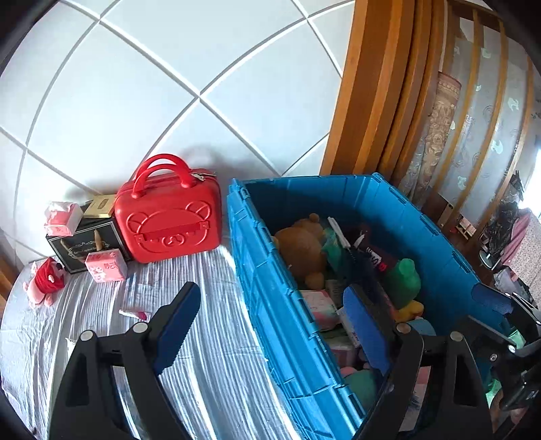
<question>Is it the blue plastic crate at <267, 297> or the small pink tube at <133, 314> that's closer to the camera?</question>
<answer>The blue plastic crate, I think.</answer>
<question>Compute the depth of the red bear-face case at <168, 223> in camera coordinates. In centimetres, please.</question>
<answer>49.0 cm from the camera.</answer>
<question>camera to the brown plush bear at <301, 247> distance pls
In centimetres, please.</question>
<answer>The camera is 37.9 cm from the brown plush bear at <301, 247>.</answer>
